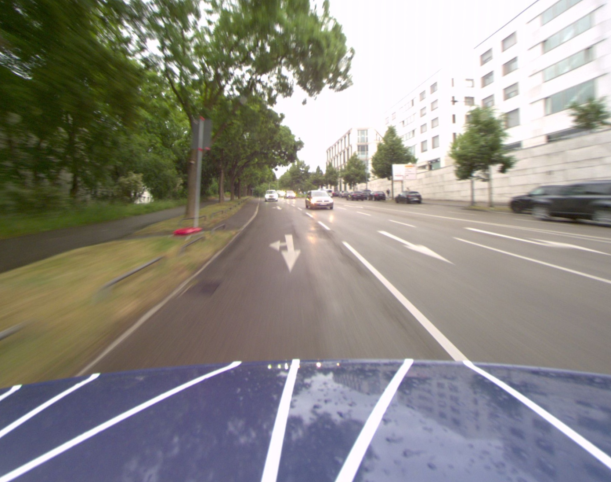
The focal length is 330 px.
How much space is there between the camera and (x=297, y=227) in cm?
1445

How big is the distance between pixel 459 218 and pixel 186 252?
16.2 m

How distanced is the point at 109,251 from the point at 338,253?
552cm

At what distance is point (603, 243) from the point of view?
34.0 ft

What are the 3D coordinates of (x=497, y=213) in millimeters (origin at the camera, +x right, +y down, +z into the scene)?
(13275, -2030, 23683)

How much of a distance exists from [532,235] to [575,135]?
87.1ft

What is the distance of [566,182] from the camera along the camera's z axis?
26.1 meters

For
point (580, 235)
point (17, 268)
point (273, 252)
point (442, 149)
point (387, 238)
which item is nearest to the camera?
point (17, 268)

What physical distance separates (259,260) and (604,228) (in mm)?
16113

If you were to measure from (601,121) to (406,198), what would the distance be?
17.3m

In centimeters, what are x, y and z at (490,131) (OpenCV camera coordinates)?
(1364, -818, 2430)

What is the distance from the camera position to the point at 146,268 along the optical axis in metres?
6.24

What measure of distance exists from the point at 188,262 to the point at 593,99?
31320mm

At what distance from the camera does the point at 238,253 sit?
29.7ft

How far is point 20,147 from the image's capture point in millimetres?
8064

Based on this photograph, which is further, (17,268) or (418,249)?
(418,249)

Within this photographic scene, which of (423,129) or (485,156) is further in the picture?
(423,129)

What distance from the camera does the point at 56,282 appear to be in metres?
5.30

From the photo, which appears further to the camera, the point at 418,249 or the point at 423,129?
the point at 423,129

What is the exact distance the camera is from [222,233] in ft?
37.8

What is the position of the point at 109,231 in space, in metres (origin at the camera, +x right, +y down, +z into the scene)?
(-7.33, -0.38, 12.24)

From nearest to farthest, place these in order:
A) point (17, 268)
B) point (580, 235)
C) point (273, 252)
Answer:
point (17, 268) → point (273, 252) → point (580, 235)

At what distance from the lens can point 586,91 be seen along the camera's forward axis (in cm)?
2900
